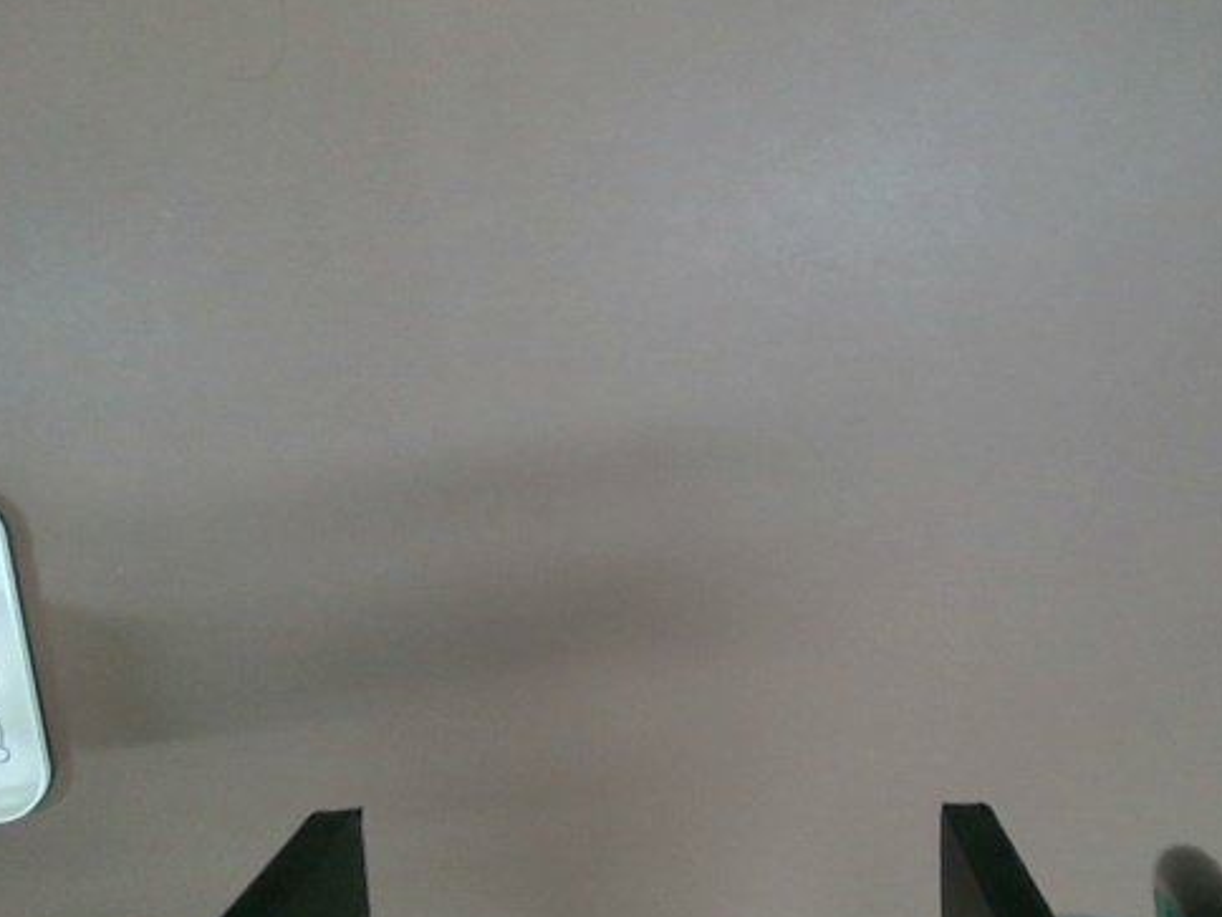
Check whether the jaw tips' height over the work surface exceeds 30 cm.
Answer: yep
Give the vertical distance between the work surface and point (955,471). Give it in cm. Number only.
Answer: 0.0
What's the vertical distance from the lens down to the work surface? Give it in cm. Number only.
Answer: 59.6
